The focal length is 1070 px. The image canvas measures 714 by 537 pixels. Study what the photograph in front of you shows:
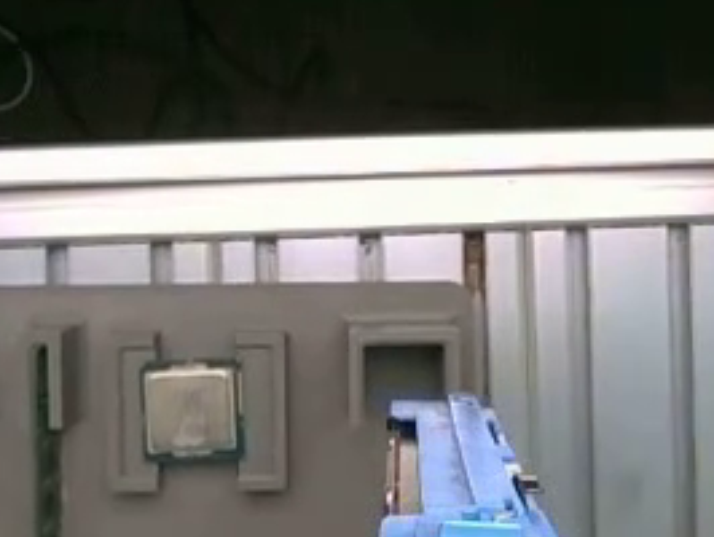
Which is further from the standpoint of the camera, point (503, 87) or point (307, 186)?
point (503, 87)

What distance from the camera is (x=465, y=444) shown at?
19.4 cm

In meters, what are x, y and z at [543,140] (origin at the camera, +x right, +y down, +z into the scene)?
(0.072, -0.049, 0.404)

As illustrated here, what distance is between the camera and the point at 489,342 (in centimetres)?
41.0

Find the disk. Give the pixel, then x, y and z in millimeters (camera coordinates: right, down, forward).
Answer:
(460, 506), at (16, 35, 159)

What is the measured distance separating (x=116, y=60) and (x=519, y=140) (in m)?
0.905

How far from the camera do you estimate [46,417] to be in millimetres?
387

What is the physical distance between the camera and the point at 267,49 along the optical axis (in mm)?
1221

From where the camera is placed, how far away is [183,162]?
40.6 cm

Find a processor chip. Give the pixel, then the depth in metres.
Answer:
(197, 414), 0.390 metres

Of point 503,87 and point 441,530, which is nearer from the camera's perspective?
point 441,530

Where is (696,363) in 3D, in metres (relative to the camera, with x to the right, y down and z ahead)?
(0.132, 0.037, 0.408)

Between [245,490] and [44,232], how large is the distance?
124mm

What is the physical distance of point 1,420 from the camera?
0.398 meters

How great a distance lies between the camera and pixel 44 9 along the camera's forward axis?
1221 millimetres

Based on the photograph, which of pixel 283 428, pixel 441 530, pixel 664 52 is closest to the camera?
pixel 441 530

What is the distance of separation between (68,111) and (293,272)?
893mm

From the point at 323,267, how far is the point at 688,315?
14.2 centimetres

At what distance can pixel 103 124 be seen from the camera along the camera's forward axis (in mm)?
1226
